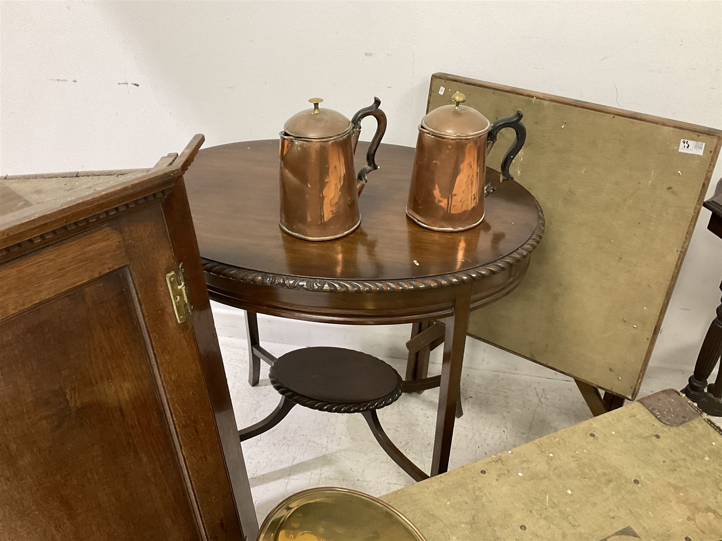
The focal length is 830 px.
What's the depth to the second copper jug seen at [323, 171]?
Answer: 5.3 feet
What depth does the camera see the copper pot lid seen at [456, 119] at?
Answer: 5.5 feet
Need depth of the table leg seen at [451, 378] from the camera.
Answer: 6.0 feet
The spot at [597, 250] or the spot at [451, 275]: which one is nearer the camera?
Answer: the spot at [451, 275]
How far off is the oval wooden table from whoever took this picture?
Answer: 5.4 feet
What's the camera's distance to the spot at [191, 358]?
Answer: 4.8 feet
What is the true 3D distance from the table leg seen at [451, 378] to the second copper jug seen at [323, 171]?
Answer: 1.8 feet
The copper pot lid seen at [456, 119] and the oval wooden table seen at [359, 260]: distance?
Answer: 1.1 feet
